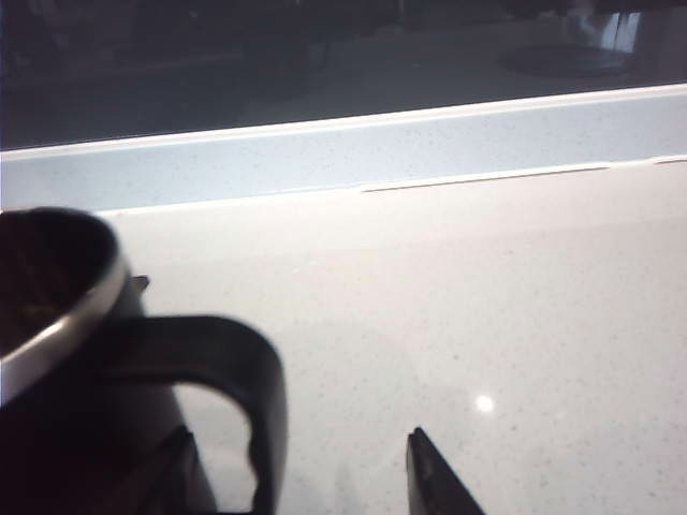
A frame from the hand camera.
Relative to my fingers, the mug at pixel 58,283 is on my left.
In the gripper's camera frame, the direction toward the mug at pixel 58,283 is up.
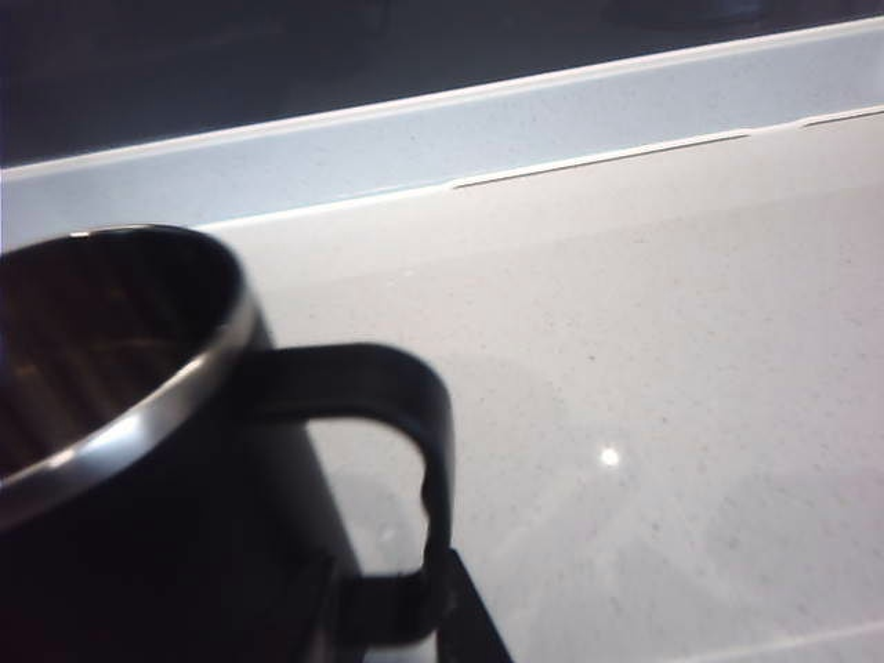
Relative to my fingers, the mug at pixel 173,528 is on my left.
